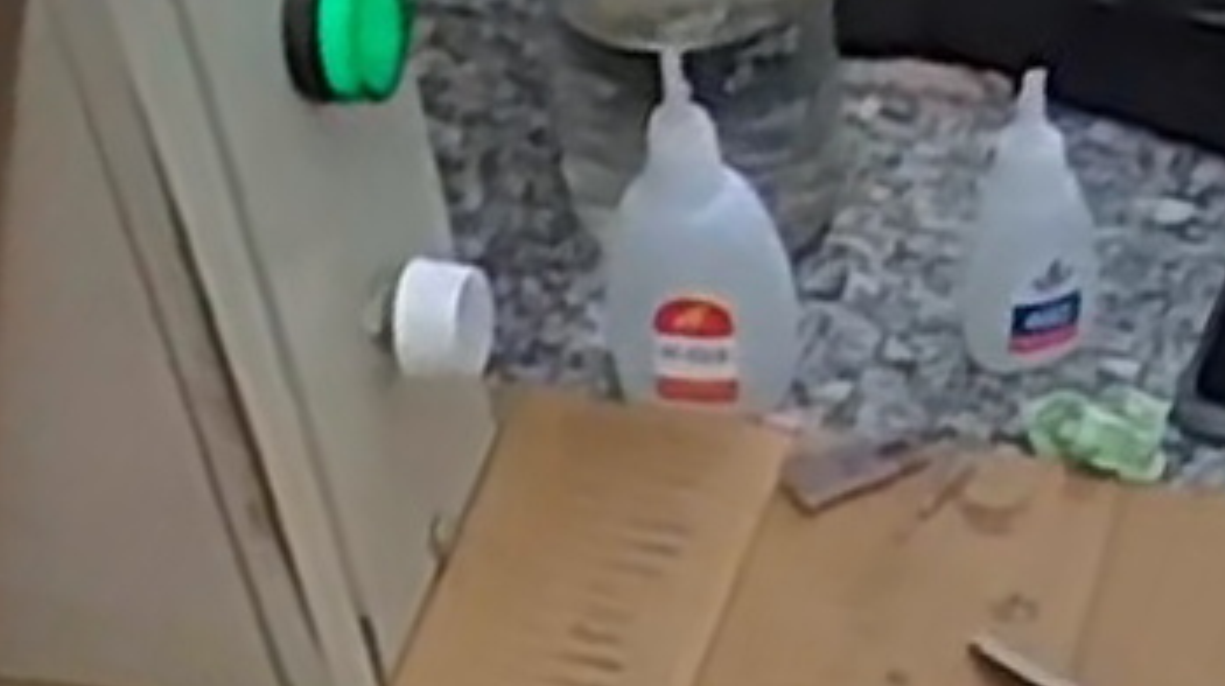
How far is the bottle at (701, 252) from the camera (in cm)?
61.4
